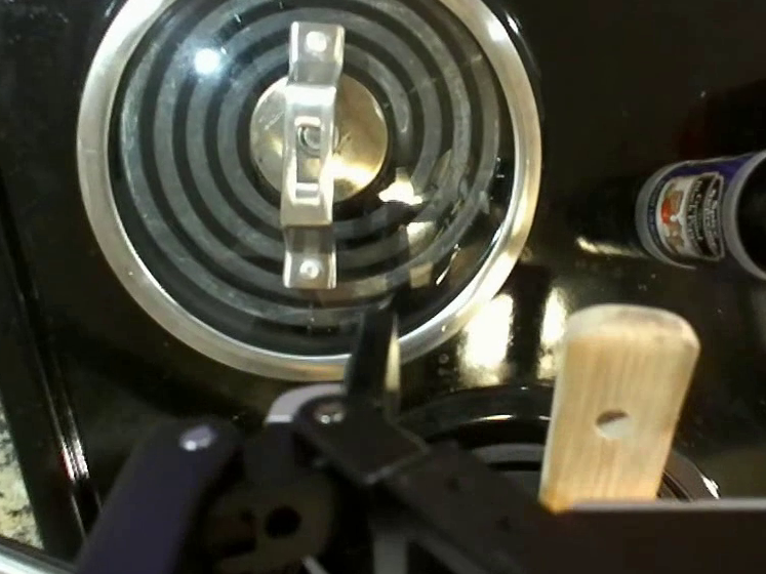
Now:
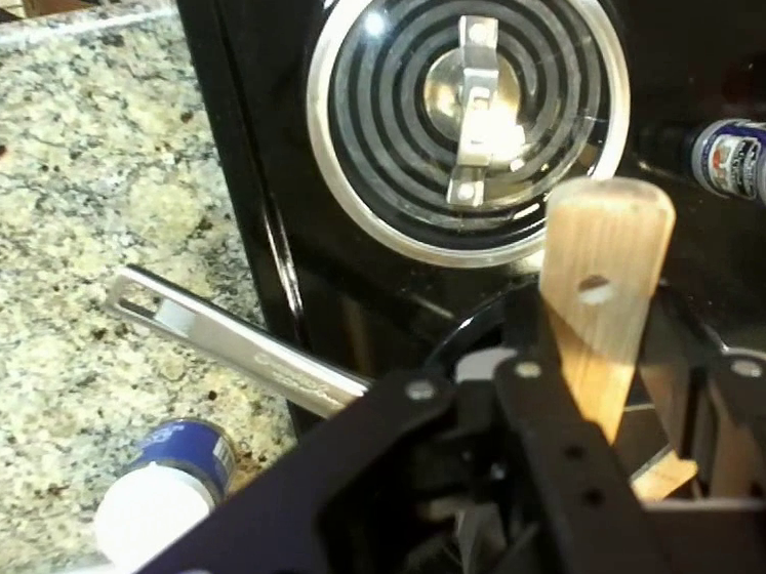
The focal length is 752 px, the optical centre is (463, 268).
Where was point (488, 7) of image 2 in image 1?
[336, 17]
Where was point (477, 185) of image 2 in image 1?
[328, 258]
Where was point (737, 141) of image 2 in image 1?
[692, 181]
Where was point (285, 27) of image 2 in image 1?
[54, 51]
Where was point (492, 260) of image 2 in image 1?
hidden
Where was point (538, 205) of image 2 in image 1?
[428, 287]
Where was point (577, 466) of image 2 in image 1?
on the gripper
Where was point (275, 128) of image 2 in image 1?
[40, 191]
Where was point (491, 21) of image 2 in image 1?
[336, 28]
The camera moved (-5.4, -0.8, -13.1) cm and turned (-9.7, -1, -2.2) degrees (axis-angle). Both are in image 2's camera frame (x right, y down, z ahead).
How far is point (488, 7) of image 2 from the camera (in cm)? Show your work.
Match in image 1: (336, 17)
Lens distortion: small
With the camera's turn undone = (336, 17) rotated by (9.7, 1, 2.2) degrees = (353, -138)
Disparity in y = -138 - 7 = -145 px
Pixels from centre = -138 - 268 = -406 px
Depth = (focal length × move down - pixels from centre × move ahead) / disparity = (752 × (-0.8) - (-406) × (-13.1)) / (-145) = (-601.6 - 5318.6) / (-145) = -5920.2 / (-145) = 40.8 cm
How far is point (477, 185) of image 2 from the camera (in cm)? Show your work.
Match in image 1: (328, 258)
Lens distortion: small
With the camera's turn undone = (328, 258) rotated by (9.7, 1, 2.2) degrees = (342, 124)
Disparity in x = 342 - 477 = -135 px
Pixels from centre = 342 - 463 = -121 px
Depth = (focal length × move right - pixels from centre × move ahead) / disparity = (752 × (-5.4) - (-121) × (-13.1)) / (-135) = (-4060.8 - 1585.1) / (-135) = -5645.9 / (-135) = 41.8 cm
